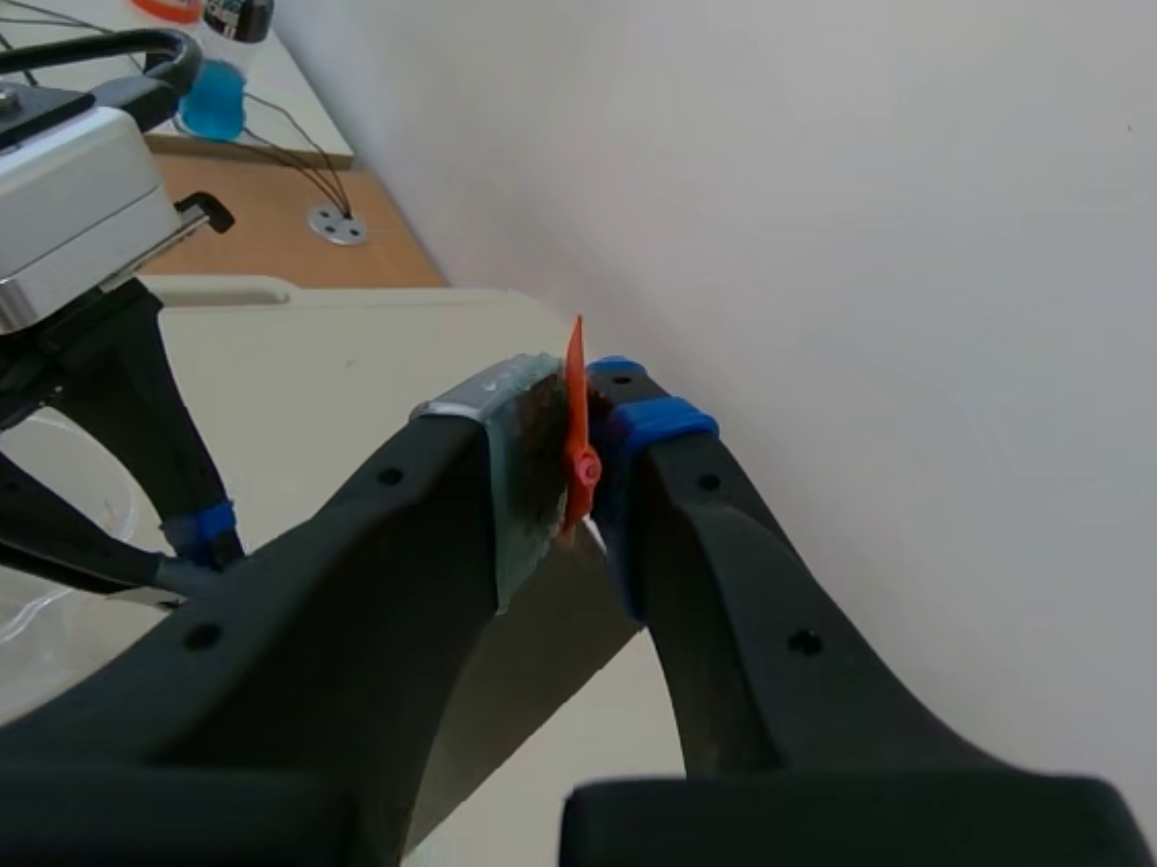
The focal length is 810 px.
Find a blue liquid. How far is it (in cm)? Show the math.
Location: (212, 107)
Endpoints: (212, 60), (212, 138)
Apparent size = 138 − 60 = 78 px
Real size ≈ 9.0 cm
Depth = focal length × real size ÷ apparent size = 810 × 9.0 ÷ 78 = 93.5 cm
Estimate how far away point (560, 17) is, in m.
0.821
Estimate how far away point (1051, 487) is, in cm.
56.7
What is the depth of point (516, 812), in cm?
38.4
